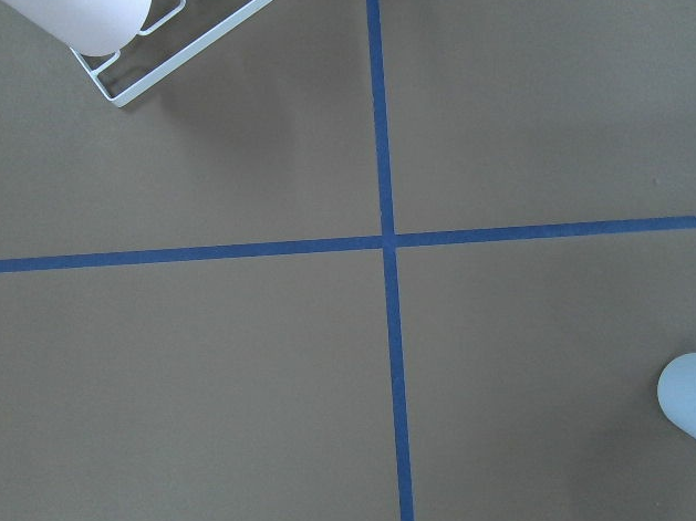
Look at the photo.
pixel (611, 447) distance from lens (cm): 38.2
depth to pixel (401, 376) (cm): 39.0
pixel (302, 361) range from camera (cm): 39.2
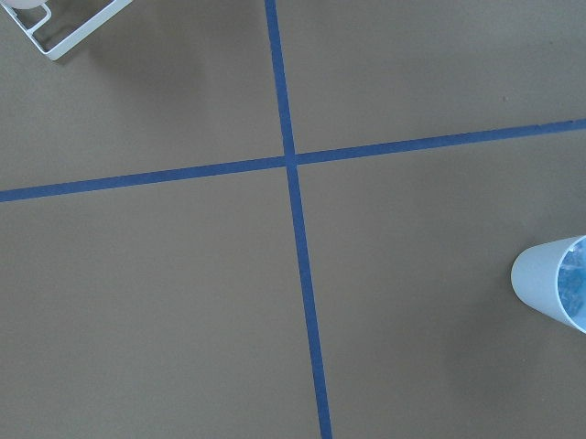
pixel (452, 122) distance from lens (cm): 39.5
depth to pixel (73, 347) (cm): 38.1
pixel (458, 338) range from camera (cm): 38.7
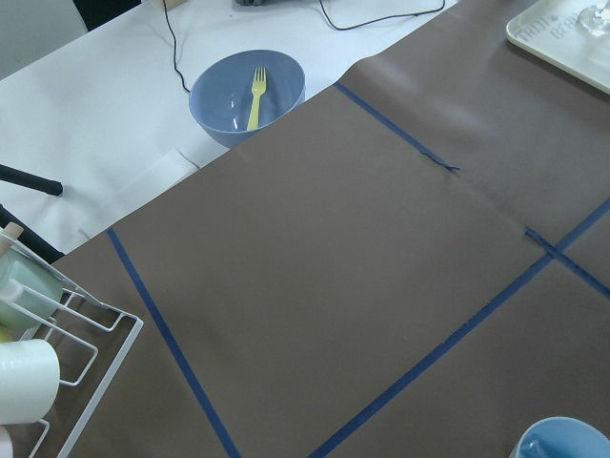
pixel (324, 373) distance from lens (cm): 46.5
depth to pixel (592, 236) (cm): 49.9
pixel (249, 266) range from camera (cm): 54.5
